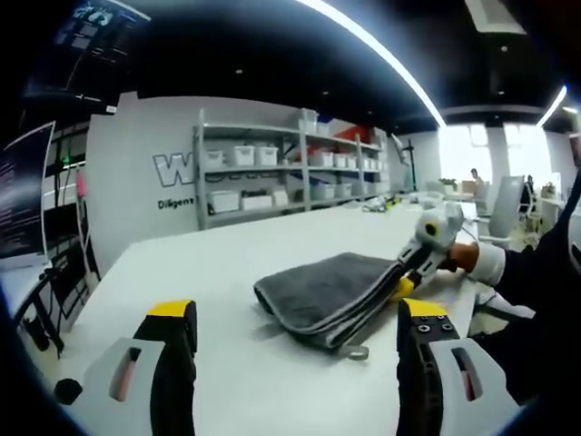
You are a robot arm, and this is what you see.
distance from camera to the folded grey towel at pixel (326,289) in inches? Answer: Roughly 9.6 inches from the viewpoint.
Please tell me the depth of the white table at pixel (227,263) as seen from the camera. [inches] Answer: The depth is 20.2 inches.
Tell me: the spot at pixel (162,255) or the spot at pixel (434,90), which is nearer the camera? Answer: The spot at pixel (162,255) is closest.
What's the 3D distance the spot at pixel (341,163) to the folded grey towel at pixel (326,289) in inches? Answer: My estimate is 136.9 inches.
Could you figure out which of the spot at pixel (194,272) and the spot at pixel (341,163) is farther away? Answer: That would be the spot at pixel (341,163).
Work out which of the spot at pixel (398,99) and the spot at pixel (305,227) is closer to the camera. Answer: It looks like the spot at pixel (305,227) is nearer.
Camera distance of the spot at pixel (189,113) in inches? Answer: 89.1 inches.
